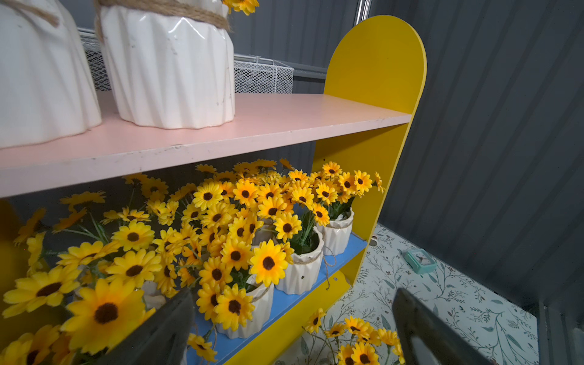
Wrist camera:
The pot at 262,305 closer than pixel 138,30? (Y/N)

N

Tell me which of pixel 209,269 and pixel 431,305 sits nearer to the lens.

Pixel 209,269

Which of pixel 406,158 and pixel 293,180 is at the greater distance from the camera?

Pixel 406,158

depth of pixel 52,323

0.138 meters

what's the real distance the pot at 262,305 to pixel 431,305

0.475 meters

Say the depth of pixel 142,11.

0.118 meters

